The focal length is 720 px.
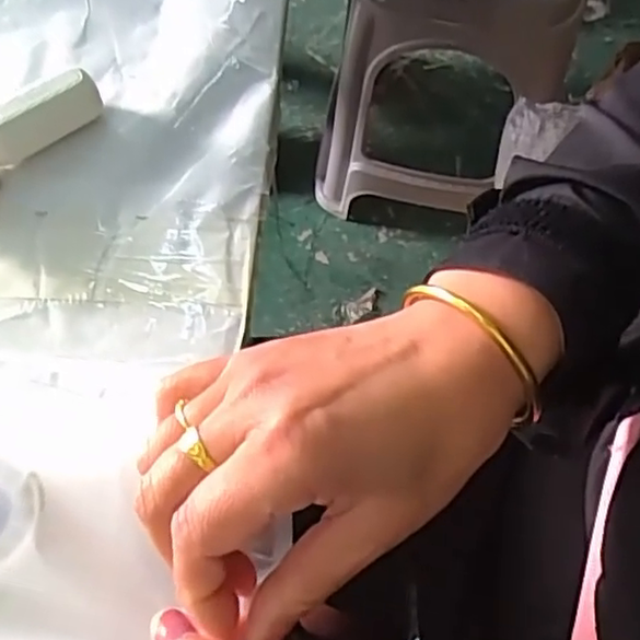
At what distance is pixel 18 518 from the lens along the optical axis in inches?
10.46

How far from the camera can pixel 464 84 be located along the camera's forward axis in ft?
4.392

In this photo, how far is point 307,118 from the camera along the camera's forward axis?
1.313 meters

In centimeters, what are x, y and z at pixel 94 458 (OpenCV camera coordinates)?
(-9.4, 5.8, 29.9)

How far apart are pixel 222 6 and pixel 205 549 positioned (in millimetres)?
317

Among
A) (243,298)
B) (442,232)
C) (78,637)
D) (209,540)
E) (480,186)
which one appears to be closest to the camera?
(209,540)

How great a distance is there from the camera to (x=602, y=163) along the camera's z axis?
0.282 metres

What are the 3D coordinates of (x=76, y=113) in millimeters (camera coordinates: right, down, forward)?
(-129, -110, 369)

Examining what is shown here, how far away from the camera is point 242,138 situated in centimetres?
38.2

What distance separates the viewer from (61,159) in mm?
377

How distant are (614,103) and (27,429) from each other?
0.284 meters

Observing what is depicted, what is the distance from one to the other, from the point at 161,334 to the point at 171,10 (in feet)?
0.688

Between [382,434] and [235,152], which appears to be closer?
[382,434]

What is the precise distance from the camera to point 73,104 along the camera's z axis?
0.364 metres

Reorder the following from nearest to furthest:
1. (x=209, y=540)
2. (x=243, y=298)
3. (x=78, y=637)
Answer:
(x=209, y=540) → (x=78, y=637) → (x=243, y=298)

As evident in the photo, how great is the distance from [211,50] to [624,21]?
1.236 m

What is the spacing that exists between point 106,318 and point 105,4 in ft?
0.678

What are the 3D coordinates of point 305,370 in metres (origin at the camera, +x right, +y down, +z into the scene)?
(-0.005, 0.016, 0.238)

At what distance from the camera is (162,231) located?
0.355m

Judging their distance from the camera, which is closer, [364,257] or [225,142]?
[225,142]

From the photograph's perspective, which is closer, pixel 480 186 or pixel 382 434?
pixel 382 434

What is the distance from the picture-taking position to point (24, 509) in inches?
10.48

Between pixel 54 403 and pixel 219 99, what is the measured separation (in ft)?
0.615
